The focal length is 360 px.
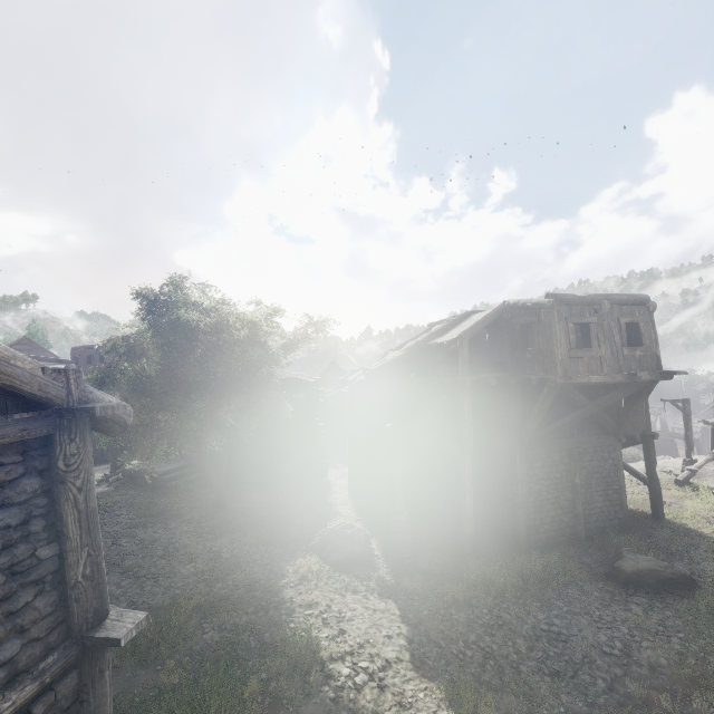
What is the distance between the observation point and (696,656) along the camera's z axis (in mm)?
8578

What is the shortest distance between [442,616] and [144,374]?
47.3ft

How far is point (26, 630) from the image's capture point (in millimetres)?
4074

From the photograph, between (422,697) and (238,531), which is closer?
(422,697)

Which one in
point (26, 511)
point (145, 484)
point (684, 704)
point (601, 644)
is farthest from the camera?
point (145, 484)

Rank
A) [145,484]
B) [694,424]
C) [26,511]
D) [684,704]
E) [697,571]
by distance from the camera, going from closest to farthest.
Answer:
[26,511] < [684,704] < [697,571] < [145,484] < [694,424]

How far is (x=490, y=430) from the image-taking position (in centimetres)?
1582

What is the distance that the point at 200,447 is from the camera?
17.0m

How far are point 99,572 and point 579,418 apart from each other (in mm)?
15080

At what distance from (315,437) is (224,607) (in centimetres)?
1525

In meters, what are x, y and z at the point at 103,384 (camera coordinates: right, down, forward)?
(-10.57, 1.14, 14.87)

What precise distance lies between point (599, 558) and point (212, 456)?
67.3ft

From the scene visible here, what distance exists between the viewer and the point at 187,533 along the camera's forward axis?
48.4 feet

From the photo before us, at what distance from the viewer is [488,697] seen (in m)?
7.56

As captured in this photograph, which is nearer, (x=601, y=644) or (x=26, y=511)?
(x=26, y=511)

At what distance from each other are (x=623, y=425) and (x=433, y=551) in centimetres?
946

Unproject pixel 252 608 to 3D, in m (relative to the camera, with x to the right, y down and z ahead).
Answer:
(-2.94, 7.09, 10.06)

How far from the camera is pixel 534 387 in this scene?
48.0ft

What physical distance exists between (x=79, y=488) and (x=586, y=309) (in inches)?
589

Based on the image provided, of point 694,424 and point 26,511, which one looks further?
point 694,424

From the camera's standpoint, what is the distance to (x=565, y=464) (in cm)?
1467

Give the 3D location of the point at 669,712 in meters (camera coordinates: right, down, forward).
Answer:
(6.49, 7.36, 7.40)

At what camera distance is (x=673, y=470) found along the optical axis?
23.6m
